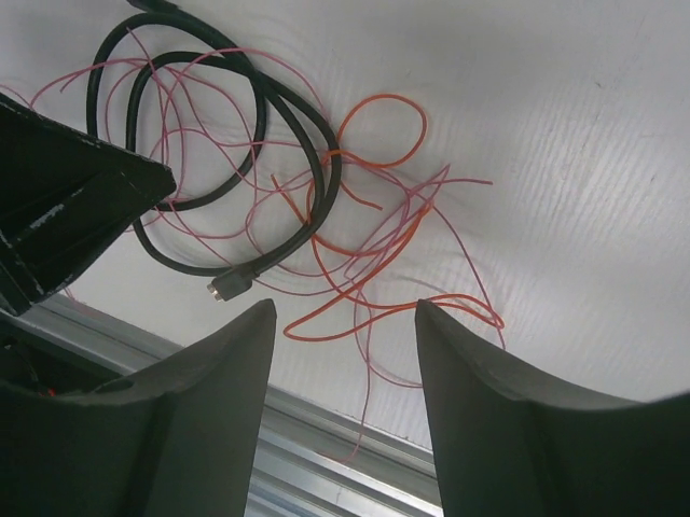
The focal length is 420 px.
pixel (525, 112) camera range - 20.0 centimetres
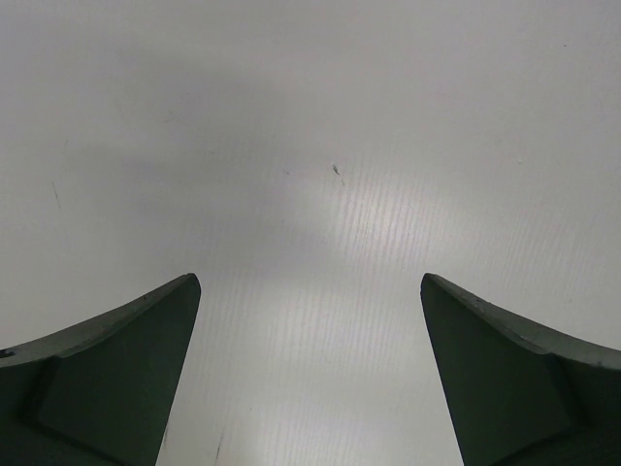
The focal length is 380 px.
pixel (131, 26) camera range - 23.6 centimetres
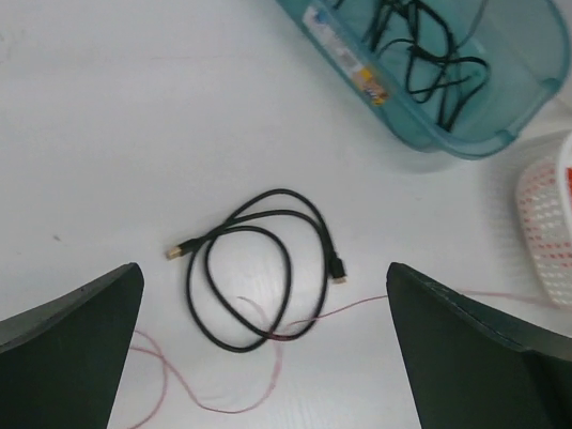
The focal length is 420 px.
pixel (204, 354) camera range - 39.3 centimetres
